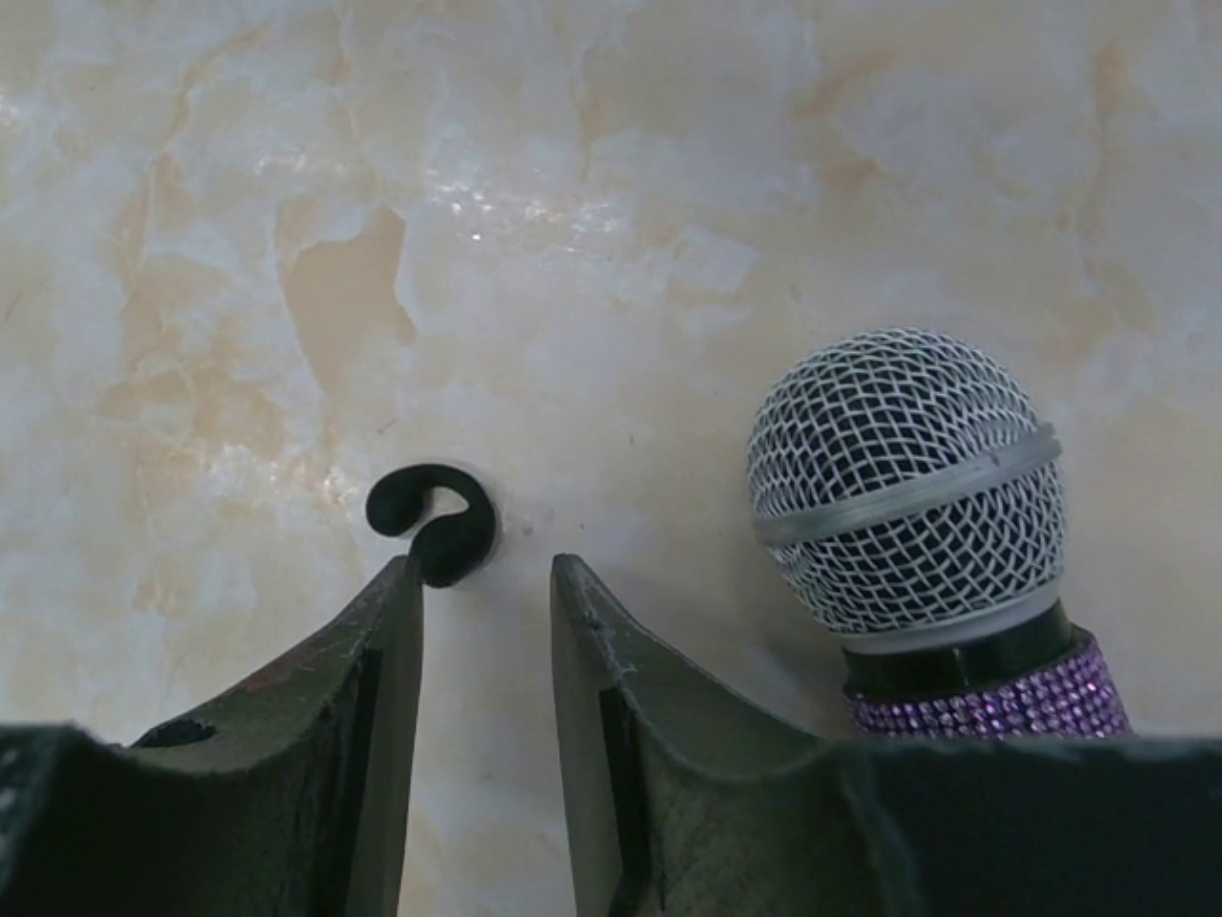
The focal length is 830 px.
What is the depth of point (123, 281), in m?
0.190
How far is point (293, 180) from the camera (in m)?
0.189
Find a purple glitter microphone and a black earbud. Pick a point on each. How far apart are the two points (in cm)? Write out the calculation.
Purple glitter microphone: at (904, 476), depth ≈ 12.3 cm
Black earbud: at (455, 543), depth ≈ 16.9 cm
Difference across the image ≈ 7.1 cm
Depth difference = 16.9 − 12.3 = 4.6 cm
Straight-line distance = √(difference across the image² + depth difference²) = √(7.1² + 4.6²) = 8.5 cm
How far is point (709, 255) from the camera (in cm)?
17.8
